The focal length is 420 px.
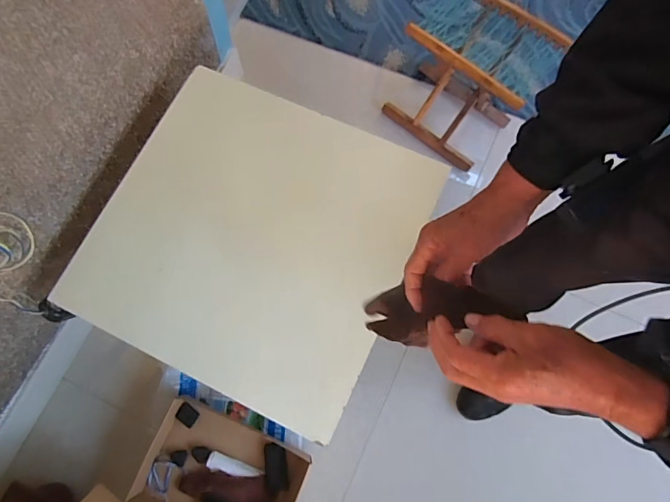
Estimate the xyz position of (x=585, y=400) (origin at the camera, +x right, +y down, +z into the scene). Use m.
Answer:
(0.191, 0.116, 0.344)

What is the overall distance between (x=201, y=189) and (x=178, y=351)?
32.8 centimetres

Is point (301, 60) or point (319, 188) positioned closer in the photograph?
point (319, 188)

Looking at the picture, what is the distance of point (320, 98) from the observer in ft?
4.447

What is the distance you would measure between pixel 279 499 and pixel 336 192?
0.716 m

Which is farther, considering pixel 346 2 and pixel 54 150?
pixel 346 2

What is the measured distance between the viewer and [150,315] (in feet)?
2.484

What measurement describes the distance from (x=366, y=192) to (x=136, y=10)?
1.892 feet

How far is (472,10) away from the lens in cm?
139.1

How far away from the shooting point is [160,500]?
3.069 ft

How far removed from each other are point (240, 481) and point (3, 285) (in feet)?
2.201

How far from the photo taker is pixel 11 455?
0.926m

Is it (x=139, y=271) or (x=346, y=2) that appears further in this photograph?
(x=346, y=2)

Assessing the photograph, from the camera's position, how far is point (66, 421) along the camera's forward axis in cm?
100.8

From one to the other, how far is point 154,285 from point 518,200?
636mm

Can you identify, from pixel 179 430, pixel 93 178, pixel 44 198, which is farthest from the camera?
pixel 179 430

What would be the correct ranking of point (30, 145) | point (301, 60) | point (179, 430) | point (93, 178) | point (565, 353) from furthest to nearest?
1. point (301, 60)
2. point (179, 430)
3. point (93, 178)
4. point (30, 145)
5. point (565, 353)

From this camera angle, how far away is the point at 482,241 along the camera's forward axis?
0.434m

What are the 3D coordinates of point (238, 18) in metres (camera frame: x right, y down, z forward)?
(-0.319, -0.748, 1.376)

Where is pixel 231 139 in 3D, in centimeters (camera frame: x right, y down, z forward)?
(-22.0, -23.0, 87.1)

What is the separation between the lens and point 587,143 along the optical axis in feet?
1.283

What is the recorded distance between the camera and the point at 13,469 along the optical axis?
0.933 metres

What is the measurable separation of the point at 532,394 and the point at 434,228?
184 mm
